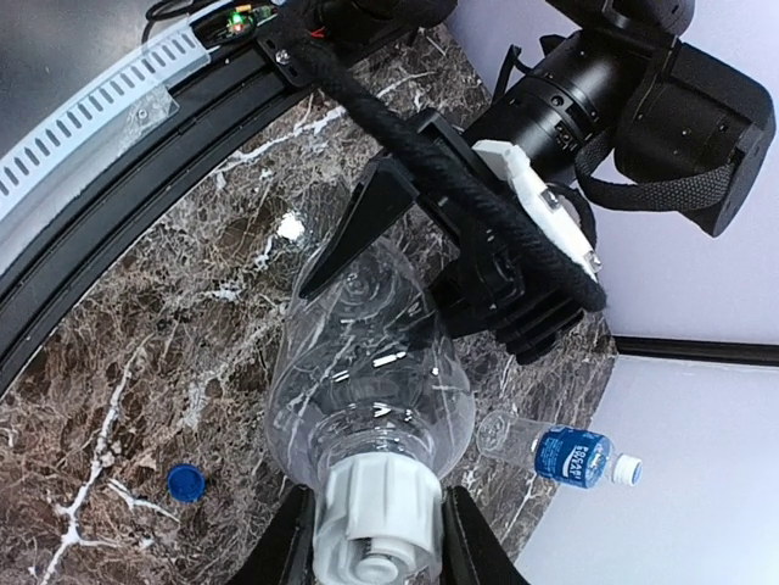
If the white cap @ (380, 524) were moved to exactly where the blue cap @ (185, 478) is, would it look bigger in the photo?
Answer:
No
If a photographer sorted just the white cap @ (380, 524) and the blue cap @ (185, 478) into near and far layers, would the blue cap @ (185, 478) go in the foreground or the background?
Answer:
The background
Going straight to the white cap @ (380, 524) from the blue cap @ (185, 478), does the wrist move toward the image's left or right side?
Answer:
Right
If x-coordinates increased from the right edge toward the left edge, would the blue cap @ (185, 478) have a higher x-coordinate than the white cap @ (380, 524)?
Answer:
Yes
